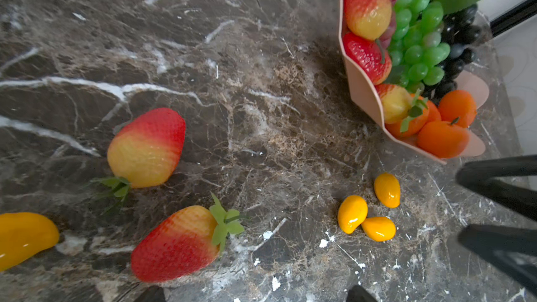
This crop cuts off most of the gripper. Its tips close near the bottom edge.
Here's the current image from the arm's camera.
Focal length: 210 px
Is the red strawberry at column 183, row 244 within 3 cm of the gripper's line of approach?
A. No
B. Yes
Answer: A
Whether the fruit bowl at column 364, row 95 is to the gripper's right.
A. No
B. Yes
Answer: B
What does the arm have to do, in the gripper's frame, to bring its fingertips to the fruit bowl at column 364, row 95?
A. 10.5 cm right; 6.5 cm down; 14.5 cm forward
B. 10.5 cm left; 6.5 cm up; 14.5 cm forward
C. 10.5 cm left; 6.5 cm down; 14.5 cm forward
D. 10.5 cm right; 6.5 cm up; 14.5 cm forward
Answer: D
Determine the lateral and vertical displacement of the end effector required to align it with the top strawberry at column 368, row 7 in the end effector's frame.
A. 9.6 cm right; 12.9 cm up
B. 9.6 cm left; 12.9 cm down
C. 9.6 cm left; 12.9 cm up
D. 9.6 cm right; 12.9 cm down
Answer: A
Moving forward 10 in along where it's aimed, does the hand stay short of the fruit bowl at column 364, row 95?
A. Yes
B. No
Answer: B
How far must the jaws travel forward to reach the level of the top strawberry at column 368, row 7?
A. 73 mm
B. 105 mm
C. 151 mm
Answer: C
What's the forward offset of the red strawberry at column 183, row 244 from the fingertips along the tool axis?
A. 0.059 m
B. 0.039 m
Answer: B
